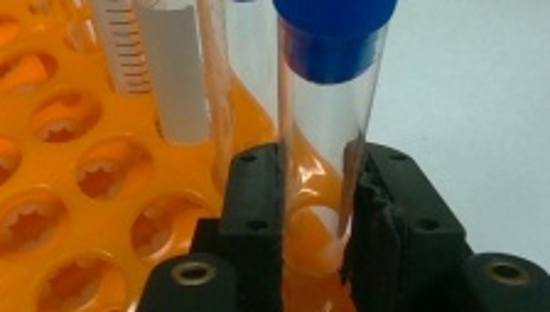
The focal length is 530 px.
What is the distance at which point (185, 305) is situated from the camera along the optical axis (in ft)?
0.21

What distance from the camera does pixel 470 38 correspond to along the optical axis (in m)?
0.23

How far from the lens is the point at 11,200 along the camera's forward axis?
0.12m

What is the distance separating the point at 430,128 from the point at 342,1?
15.1cm

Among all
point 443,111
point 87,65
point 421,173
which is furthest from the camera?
point 443,111

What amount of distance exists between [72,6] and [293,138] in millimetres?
113

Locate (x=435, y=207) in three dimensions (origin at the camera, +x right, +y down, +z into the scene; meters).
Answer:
(0.024, 0.008, 0.080)

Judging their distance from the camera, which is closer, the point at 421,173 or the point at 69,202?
the point at 421,173

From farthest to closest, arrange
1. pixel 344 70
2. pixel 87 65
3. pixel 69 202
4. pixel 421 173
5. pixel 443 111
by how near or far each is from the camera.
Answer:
pixel 443 111 > pixel 87 65 > pixel 69 202 > pixel 421 173 > pixel 344 70

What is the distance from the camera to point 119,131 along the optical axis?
13.1 centimetres

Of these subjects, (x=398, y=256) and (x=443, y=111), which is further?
(x=443, y=111)

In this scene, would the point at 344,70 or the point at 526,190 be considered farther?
the point at 526,190

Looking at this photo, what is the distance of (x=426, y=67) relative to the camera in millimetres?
216

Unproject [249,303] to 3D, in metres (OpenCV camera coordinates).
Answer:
(-0.004, 0.022, 0.078)

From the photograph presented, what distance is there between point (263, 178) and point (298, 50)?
0.100ft

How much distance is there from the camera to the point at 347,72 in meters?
0.06

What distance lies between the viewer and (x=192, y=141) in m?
0.13

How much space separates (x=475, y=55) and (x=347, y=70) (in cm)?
17.7

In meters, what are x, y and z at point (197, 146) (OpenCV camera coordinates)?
(-0.019, -0.002, 0.128)

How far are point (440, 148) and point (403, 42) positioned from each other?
0.06 metres

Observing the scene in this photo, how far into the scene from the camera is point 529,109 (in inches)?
7.95

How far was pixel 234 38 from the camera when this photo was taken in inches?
2.85
